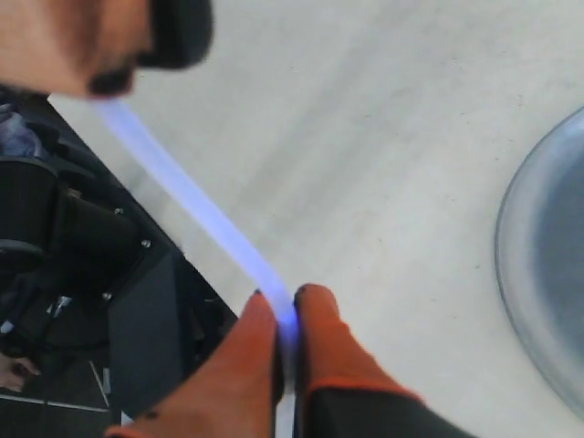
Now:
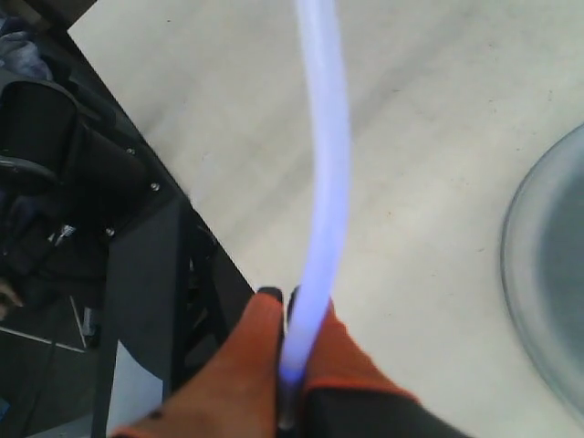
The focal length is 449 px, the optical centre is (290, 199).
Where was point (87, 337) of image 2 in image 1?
[108, 395]
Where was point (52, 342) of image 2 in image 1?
[74, 406]
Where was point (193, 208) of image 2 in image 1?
[187, 259]
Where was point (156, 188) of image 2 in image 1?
[147, 245]
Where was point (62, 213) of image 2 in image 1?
[58, 285]
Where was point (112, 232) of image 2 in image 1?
[109, 295]
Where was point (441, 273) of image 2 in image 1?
[440, 295]
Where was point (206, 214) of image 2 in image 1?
[200, 264]
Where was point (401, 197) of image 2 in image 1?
[390, 222]
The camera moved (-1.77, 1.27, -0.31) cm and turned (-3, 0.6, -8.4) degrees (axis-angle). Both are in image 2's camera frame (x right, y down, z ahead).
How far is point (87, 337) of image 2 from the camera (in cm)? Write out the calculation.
In image 1: (108, 395)
Lens distortion: small
With the camera's turn undone = (108, 395) rotated by (3, -0.6, 8.4) degrees = (82, 340)
Parallax in x = 82 − 87 = -5 px, too small to triangulate
Estimated depth ≈ 174.0 cm
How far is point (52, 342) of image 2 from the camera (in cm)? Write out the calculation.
In image 1: (74, 406)
Lens distortion: small
With the camera's turn undone = (74, 406) rotated by (3, -0.6, 8.4) degrees = (47, 346)
Parallax in x = 47 − 52 = -5 px, too small to triangulate
Estimated depth ≈ 178.7 cm
